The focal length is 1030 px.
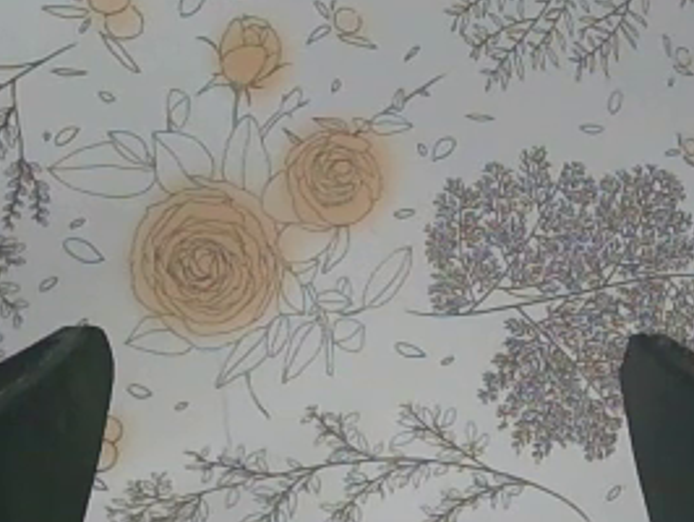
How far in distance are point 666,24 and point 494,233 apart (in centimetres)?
9.1

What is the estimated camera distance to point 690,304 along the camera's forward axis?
308 mm

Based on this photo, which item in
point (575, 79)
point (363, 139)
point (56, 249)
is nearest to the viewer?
point (56, 249)

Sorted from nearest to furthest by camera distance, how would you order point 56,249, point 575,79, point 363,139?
1. point 56,249
2. point 363,139
3. point 575,79

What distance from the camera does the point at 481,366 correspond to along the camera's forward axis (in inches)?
11.19

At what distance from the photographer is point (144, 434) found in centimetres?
25.4

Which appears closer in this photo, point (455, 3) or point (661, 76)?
point (455, 3)

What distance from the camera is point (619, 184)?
30.4cm

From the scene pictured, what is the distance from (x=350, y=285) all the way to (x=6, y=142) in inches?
3.70

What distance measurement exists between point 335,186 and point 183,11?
0.060 metres

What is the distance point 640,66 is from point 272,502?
0.169m

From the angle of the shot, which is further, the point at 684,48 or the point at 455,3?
the point at 684,48

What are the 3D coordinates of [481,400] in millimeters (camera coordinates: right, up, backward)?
(37, -38, -283)

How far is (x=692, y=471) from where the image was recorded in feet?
0.391

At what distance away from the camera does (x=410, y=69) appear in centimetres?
28.5

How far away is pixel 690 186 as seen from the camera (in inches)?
12.28

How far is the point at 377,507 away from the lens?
10.68 inches

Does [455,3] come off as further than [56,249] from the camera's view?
Yes

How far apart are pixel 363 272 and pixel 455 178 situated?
3.8 cm

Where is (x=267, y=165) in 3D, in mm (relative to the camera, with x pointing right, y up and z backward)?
(-21, 25, -269)

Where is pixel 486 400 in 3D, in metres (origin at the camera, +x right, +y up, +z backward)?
(0.039, -0.038, -0.284)

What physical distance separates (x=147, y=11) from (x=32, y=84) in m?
0.035

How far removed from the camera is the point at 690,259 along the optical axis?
310mm
